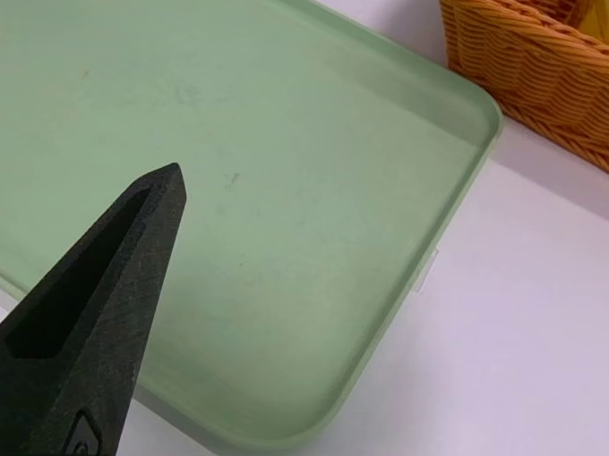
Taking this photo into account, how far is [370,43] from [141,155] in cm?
17.4

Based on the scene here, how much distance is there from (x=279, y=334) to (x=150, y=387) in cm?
5.8

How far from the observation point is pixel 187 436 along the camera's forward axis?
0.235 meters

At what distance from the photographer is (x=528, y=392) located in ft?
0.861

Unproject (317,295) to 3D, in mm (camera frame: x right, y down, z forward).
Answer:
(7, 32, 277)

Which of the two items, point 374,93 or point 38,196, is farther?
point 374,93

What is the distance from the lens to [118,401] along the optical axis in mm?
87

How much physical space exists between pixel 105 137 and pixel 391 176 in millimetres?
156

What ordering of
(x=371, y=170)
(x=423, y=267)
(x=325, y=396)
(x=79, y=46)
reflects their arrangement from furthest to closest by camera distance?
1. (x=79, y=46)
2. (x=371, y=170)
3. (x=423, y=267)
4. (x=325, y=396)

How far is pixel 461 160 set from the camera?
34.1 cm

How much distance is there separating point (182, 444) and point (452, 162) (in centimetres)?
21.2

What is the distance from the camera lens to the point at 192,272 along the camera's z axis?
276 millimetres

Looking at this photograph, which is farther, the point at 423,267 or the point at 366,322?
the point at 423,267

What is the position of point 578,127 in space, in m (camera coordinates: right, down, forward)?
(0.170, -0.063, 0.346)

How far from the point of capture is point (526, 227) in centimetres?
32.1

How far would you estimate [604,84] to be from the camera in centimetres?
29.5

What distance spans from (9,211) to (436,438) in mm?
220

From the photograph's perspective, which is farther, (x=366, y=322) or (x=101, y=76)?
(x=101, y=76)

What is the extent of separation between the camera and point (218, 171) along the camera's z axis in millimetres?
313

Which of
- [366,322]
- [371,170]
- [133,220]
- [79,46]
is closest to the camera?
[133,220]

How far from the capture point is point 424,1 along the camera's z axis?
1.460ft

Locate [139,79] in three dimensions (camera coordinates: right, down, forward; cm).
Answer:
(-9.6, -8.8, 34.6)
